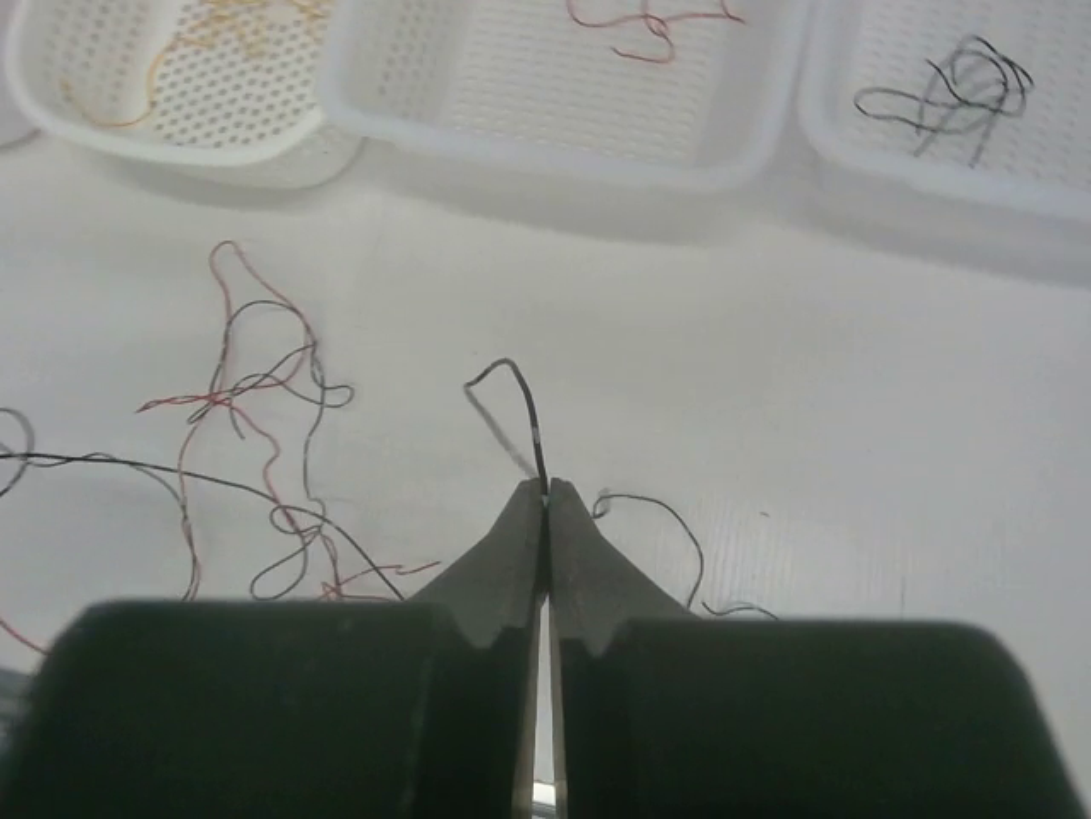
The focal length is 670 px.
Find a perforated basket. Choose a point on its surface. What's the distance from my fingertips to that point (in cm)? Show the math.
Where the fingertips would meet: pixel (541, 497), depth: about 14.9 cm
Perforated basket: pixel (486, 81), depth: about 47.9 cm
Forward = object depth - fingertip depth = 47.9 - 14.9 = 33.0 cm
Right of the fingertips: about -4.3 cm
Down from the fingertips: about -26.2 cm
Straight-line distance = sqrt(forward^2 + right^2 + down^2) = sqrt(33.0^2 + (-4.3)^2 + (-26.2)^2) = 42.4 cm
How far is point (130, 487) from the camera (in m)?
0.463
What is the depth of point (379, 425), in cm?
45.1
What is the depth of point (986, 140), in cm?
43.2
